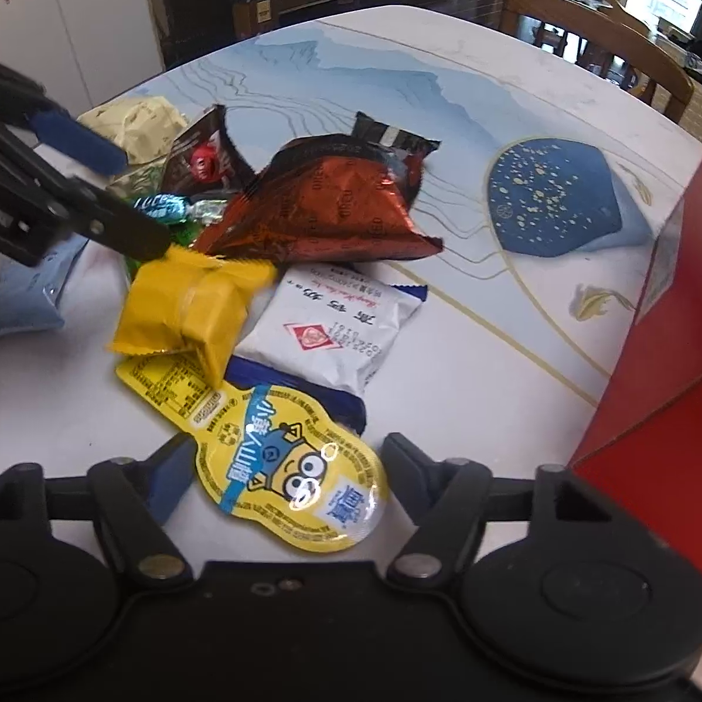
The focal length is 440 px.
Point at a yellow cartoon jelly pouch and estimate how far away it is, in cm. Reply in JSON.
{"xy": [278, 456], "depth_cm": 15.6}
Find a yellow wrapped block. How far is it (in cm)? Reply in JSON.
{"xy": [190, 310], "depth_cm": 16.2}
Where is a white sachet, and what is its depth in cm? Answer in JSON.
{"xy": [336, 321], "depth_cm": 17.9}
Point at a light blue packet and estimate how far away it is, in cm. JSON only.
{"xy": [26, 292], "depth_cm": 19.5}
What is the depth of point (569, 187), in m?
0.251
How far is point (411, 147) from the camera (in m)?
0.229
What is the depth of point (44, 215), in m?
0.111
